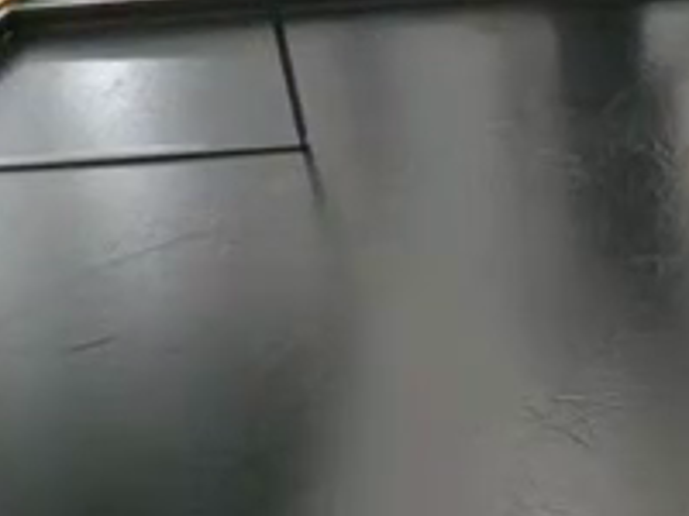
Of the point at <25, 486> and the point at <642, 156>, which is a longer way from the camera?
The point at <642, 156>.
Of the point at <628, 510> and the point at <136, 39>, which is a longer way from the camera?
The point at <136, 39>.
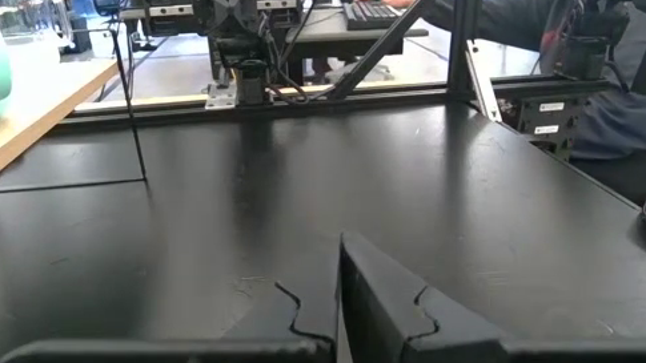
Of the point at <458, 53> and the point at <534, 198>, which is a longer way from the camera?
The point at <458, 53>.
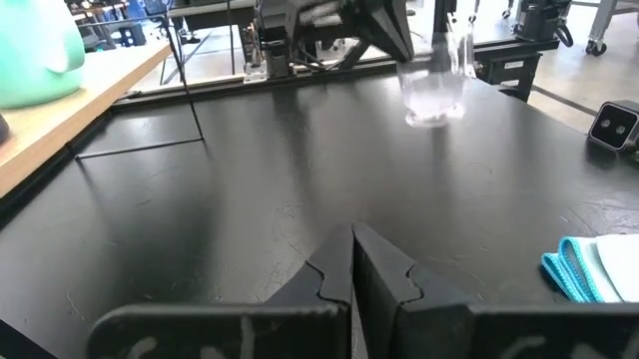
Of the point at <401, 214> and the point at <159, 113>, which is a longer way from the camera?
The point at <159, 113>.
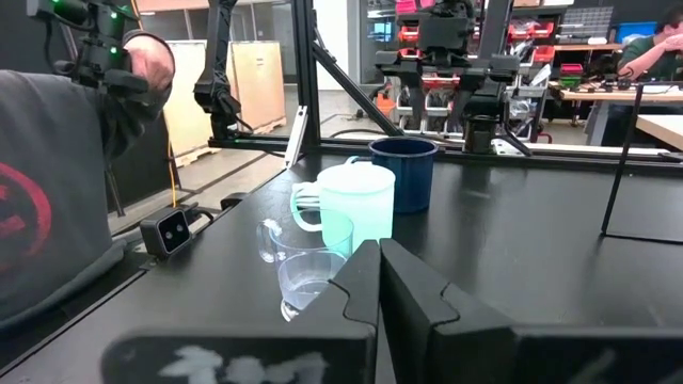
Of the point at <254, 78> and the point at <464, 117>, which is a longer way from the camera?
The point at <254, 78>.
